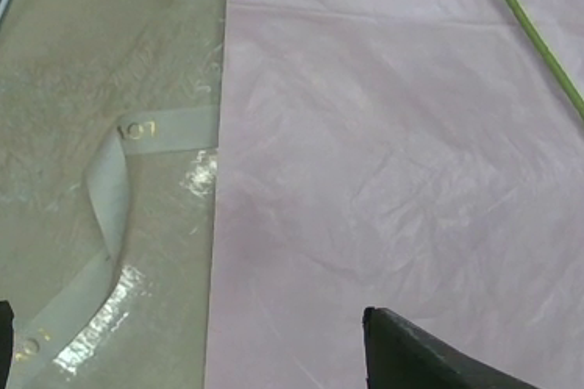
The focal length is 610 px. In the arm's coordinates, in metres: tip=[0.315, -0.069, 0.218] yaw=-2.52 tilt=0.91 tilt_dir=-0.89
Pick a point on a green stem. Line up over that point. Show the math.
Green stem: at (527, 25)
Where the gripper would land: (224, 285)
Error right in the image ≈ 0.176 m
Error up in the image ≈ 0.151 m
Image right, in the arm's axes = (cos(yaw), sin(yaw)) = (cos(-2.52), sin(-2.52)) = (-0.813, -0.582)
Image up, in the arm's axes = (-sin(yaw), cos(yaw)) = (0.582, -0.813)
Move = error right × image right + error up × image up = 0.176 × (-0.813, -0.582) + 0.151 × (0.582, -0.813) = (-0.055, -0.225) m
New position = tip + move = (0.315, -0.069) + (-0.055, -0.225) = (0.260, -0.294) m
Length of the move = √((-0.055)² + (-0.225)²) = 0.232 m
Already lined up (within 0.02 m)? 0.232 ≥ 0.02, so no
